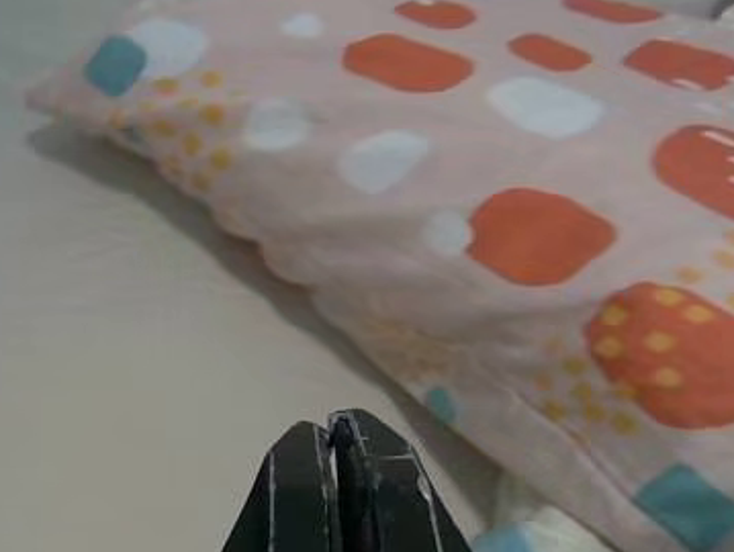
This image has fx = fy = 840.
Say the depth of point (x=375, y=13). 532 mm
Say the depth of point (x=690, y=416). 346 mm
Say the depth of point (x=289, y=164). 468 mm
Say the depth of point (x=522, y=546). 363 mm
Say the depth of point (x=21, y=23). 814 mm
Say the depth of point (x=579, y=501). 370 mm
